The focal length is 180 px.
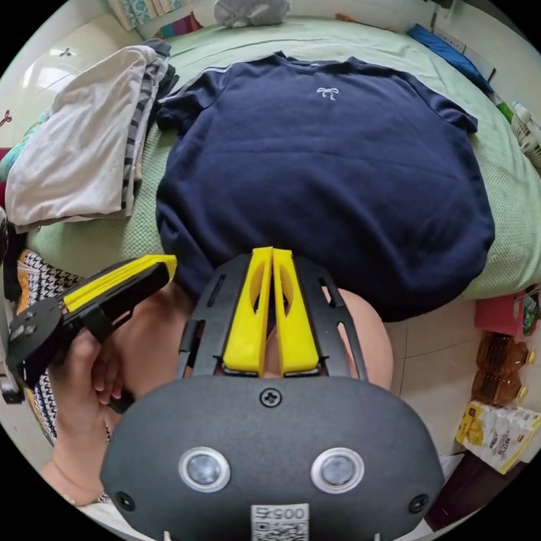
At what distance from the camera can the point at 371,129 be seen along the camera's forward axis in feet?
0.603

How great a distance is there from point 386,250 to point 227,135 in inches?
10.13

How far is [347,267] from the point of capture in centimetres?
18.6

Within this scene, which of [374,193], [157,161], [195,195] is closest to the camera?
[374,193]

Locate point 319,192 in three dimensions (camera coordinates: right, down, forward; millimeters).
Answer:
(53, -83, 181)

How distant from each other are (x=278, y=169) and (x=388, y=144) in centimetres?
15.7

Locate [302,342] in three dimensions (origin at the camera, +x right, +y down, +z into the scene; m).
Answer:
(0.012, 0.028, 0.069)

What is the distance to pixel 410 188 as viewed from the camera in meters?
0.166

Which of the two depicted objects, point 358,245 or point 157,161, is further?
point 157,161

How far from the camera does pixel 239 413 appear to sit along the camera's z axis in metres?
0.044

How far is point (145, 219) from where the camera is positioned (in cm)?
22.8

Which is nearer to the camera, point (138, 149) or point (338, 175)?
point (338, 175)

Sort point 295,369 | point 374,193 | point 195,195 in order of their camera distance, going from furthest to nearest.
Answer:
point 195,195
point 374,193
point 295,369

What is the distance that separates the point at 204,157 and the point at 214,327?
0.754 ft

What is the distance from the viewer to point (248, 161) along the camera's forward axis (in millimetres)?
202

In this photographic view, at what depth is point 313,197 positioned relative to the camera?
0.182m

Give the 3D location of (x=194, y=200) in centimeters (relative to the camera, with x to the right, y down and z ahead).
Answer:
(-9.3, -8.3, 20.2)

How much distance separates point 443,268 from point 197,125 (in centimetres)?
38.7

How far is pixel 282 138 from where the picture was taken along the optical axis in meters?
0.204

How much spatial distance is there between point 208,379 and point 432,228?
0.815 feet

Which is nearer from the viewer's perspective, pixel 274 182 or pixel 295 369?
pixel 295 369

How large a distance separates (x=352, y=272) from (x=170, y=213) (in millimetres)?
223

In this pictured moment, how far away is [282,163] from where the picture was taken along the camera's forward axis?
0.194 meters
